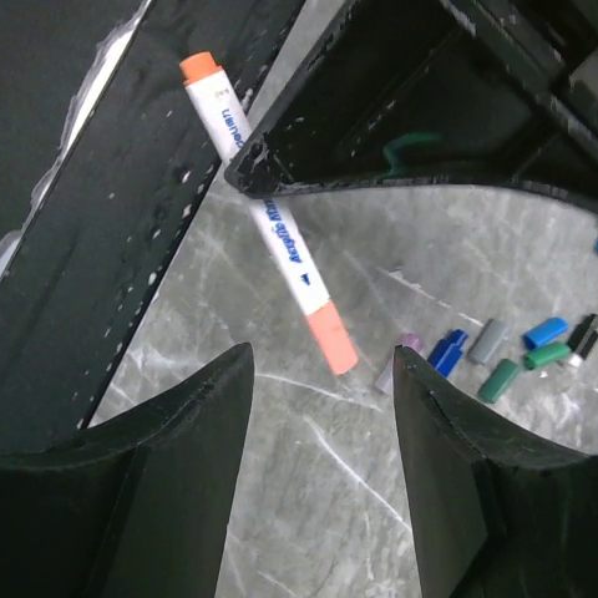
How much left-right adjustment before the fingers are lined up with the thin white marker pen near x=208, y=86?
Left by 3.4 centimeters.

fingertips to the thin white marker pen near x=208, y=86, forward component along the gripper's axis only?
Roughly 5.9 centimeters.

